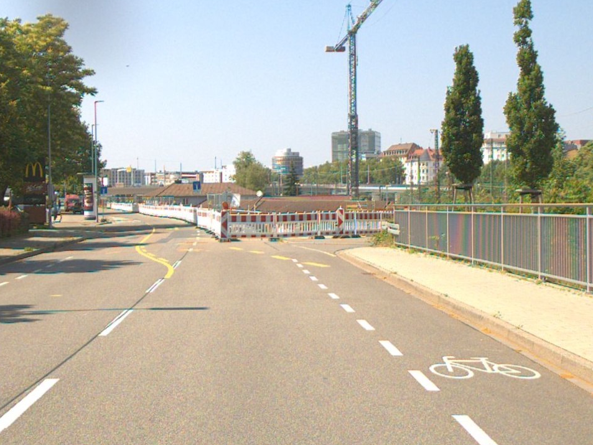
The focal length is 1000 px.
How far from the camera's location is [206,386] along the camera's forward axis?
336 inches

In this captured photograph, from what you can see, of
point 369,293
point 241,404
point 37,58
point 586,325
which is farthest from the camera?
point 37,58

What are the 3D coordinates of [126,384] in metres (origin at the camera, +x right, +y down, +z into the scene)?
(-1.47, 1.33, 8.64)

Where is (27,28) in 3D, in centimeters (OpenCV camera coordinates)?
(-1863, -1280, 6868)

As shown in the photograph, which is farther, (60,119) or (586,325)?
(60,119)

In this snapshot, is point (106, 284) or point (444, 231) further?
point (444, 231)

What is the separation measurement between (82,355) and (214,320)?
3.41 m

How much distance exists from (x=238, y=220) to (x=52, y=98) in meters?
30.2

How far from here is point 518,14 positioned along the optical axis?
82.5 feet

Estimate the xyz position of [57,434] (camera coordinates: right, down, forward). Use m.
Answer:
(-1.62, 1.36, 6.77)

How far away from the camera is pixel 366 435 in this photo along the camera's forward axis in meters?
6.78

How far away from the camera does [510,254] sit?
2002 centimetres

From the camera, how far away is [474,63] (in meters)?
32.3

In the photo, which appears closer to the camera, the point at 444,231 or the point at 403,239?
the point at 444,231

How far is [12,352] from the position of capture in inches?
419

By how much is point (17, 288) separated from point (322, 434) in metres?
13.7

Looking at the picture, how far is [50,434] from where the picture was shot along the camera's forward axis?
6.76 m

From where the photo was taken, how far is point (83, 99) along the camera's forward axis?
67.7 m

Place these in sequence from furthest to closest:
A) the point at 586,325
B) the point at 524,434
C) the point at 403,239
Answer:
the point at 403,239 → the point at 586,325 → the point at 524,434

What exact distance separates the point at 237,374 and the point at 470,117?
79.3ft

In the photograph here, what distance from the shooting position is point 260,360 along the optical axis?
10066mm

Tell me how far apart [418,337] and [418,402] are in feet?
13.2

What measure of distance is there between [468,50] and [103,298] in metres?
18.8
